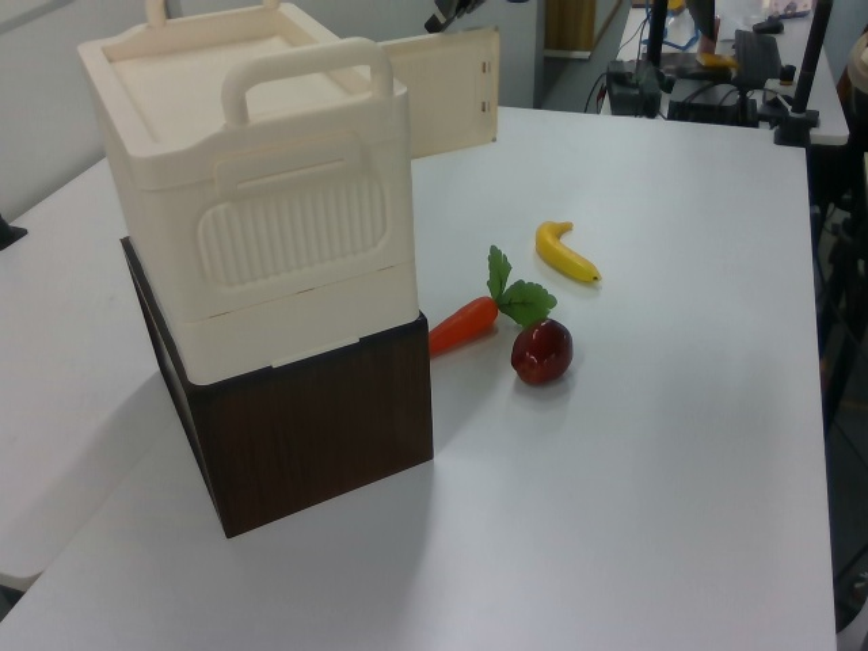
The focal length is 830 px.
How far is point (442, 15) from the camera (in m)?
1.057
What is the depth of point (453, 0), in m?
0.995
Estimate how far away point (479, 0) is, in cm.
104.6
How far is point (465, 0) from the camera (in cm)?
103.5
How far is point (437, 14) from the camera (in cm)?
106.1
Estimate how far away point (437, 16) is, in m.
1.062
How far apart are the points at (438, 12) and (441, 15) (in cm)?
0.6
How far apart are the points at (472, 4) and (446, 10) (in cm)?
4.5
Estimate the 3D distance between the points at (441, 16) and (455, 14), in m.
0.022
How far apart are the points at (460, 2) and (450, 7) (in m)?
0.030
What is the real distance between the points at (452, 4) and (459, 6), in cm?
3.5
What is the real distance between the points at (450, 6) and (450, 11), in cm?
1.8
